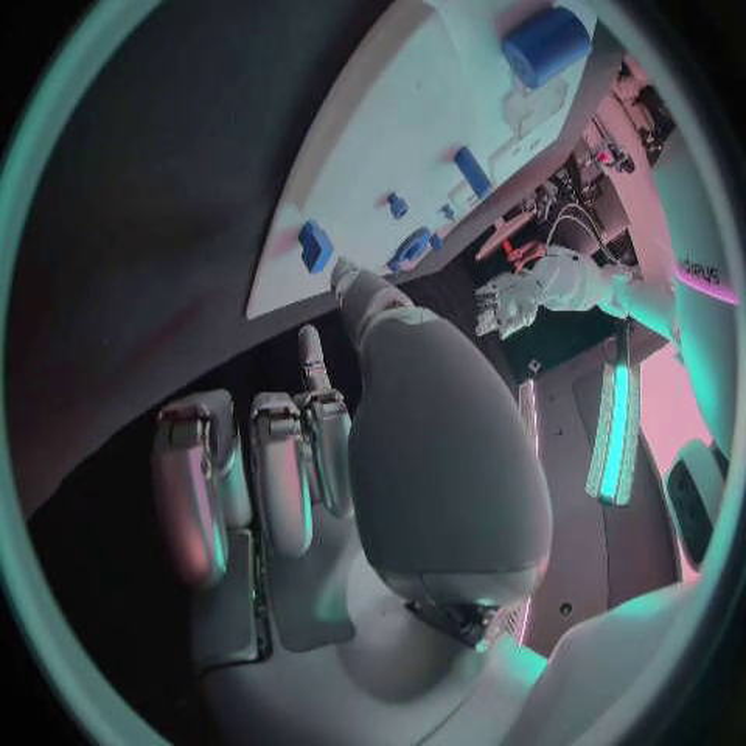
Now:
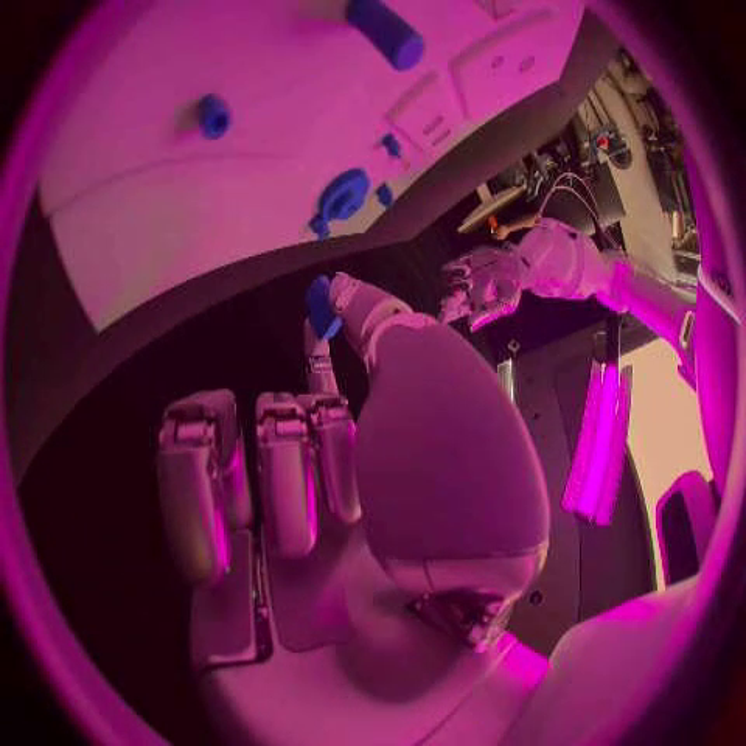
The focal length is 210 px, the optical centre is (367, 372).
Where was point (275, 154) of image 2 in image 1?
[392, 221]
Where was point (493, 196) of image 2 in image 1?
[506, 224]
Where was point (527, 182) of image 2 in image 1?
[537, 206]
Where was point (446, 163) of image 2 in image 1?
[475, 213]
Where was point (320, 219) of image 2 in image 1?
[397, 261]
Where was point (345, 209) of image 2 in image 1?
[414, 255]
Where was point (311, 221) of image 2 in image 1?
[389, 262]
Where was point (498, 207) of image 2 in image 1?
[511, 233]
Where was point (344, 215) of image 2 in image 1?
[413, 259]
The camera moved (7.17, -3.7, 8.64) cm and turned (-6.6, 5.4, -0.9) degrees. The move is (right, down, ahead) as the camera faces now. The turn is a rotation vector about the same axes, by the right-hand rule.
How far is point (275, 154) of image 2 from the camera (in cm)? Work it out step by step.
In image 1: (392, 221)
Lens distortion: too large to triangulate
Estimated depth ≈ 10.3 cm
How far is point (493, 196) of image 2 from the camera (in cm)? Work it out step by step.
In image 1: (506, 224)
Lens distortion: too large to triangulate
Estimated depth ≈ 112.1 cm
